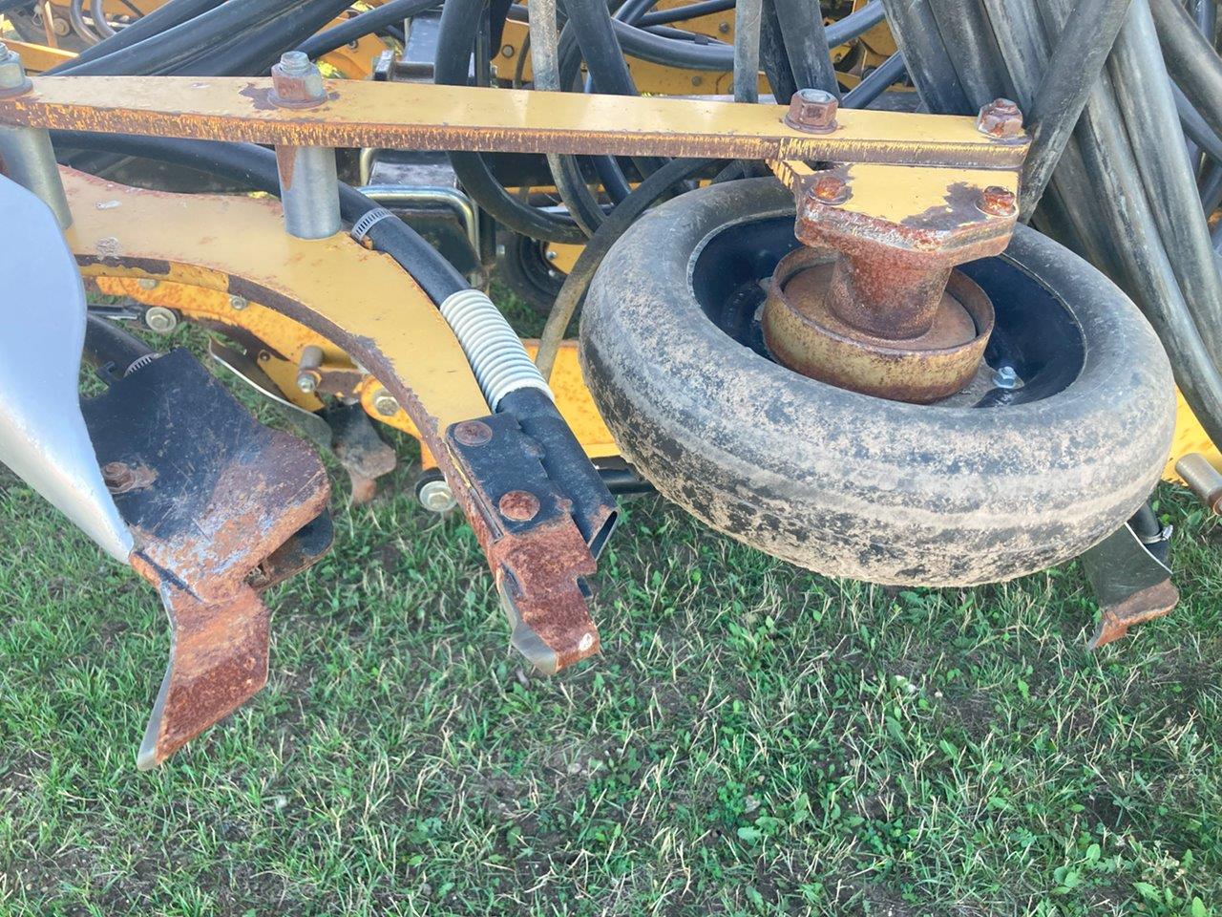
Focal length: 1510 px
<question>how long the hex bolt @ (305, 161) is?
[A] 63 centimeters [B] 18 centimeters [C] 116 centimeters [D] 34 centimeters</question>
<answer>B</answer>
<question>How wide does the hand have to open to take the black rubber hose @ (267, 179)?
[A] 8 centimeters [B] 4 centimeters</question>
<answer>B</answer>
<question>How far off is the hex bolt @ (305, 161) from whoever took this picture?
[A] 235 centimeters [B] 146 centimeters</question>
<answer>B</answer>
<question>To pick up the coil spring @ (492, 346), how wide is it across?
[A] 3 centimeters [B] 7 centimeters [C] 5 centimeters [D] 2 centimeters</question>
<answer>C</answer>
<question>How long is the coil spring @ (492, 346)?
[A] 13 centimeters [B] 55 centimeters [C] 6 centimeters [D] 27 centimeters</question>
<answer>A</answer>
<question>What's the overall length of the black rubber tire @ (864, 443)?
[A] 49 centimeters [B] 102 centimeters [C] 24 centimeters [D] 11 centimeters</question>
<answer>A</answer>
<question>i need the depth for the black rubber tire @ (864, 443)
[A] 563 centimeters [B] 58 centimeters [C] 264 centimeters [D] 124 centimeters</question>
<answer>D</answer>
